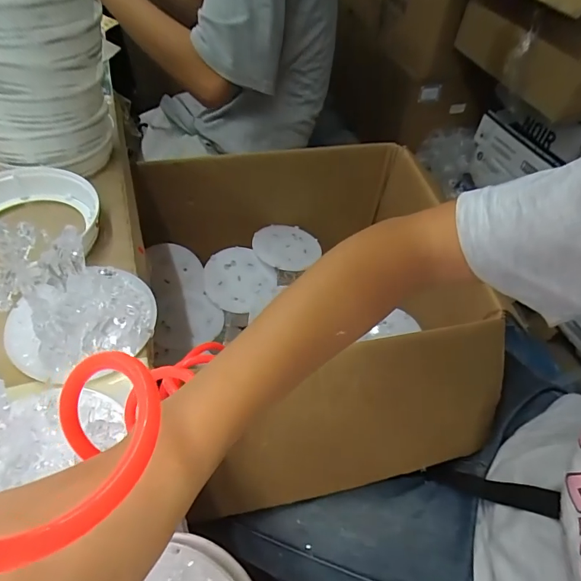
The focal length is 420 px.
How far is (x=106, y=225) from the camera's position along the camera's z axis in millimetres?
482

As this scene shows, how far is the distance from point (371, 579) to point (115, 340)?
370 millimetres

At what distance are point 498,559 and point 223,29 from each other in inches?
28.57

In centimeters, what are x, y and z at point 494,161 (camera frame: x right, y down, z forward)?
(66.4, -42.0, 136.5)

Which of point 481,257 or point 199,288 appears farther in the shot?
point 199,288

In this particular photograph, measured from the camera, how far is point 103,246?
0.470 m

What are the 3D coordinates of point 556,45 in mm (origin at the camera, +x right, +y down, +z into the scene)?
(566, -521, 896)

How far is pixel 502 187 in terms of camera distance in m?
0.271

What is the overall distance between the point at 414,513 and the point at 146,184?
62.6 cm

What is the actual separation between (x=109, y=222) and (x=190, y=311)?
0.860 ft

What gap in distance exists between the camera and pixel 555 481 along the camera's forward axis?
40.9cm

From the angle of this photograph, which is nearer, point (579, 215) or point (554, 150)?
point (579, 215)

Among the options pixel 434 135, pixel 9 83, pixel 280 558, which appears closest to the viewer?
pixel 9 83

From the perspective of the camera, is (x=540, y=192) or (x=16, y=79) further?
(x=16, y=79)

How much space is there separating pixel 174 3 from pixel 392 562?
111.6 centimetres

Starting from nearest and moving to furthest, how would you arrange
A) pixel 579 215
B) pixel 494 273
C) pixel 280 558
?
pixel 579 215 < pixel 494 273 < pixel 280 558

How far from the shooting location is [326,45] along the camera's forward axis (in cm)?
73.9

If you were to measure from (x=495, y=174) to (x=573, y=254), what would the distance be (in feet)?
4.385

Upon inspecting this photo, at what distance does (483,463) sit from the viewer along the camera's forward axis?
0.527m

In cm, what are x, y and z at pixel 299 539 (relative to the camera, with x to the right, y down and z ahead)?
(1.0, 29.2, 48.7)

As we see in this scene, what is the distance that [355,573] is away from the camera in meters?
0.455

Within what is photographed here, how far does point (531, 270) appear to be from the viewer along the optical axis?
261 mm

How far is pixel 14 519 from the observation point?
16.1cm
